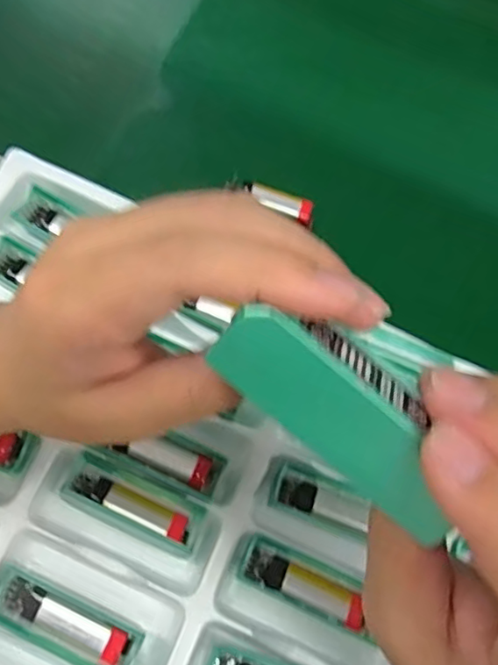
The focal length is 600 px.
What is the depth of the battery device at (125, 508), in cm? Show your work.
Edges: (73, 477), (188, 531)
Real size: about 7.1 cm
Apparent size = sqrt((188 - 73)^2 + (531 - 477)^2) = 127 px
Depth = focal length * real size / apparent size = 600 * 7.1 / 127 = 33.5 cm
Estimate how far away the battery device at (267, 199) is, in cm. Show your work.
Edges: (226, 184), (311, 226)
Real size: about 7.1 cm
Apparent size = sqrt((311 - 226)^2 + (226 - 184)^2) = 95 px
Depth = focal length * real size / apparent size = 600 * 7.1 / 95 = 44.8 cm
